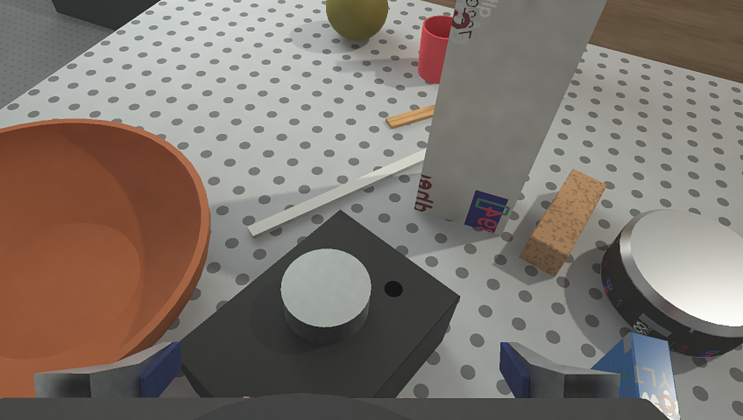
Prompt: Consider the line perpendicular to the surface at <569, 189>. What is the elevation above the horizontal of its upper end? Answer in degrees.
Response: 90 degrees

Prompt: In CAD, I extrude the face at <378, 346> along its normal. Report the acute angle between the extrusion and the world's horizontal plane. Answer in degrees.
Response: 90 degrees

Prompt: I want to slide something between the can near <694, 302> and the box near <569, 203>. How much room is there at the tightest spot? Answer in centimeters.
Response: 1.9 cm

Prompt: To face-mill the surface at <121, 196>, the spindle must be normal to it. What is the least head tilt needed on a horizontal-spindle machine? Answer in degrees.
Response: 60 degrees

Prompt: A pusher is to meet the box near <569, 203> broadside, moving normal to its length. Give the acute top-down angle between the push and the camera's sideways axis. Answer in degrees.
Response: 31 degrees

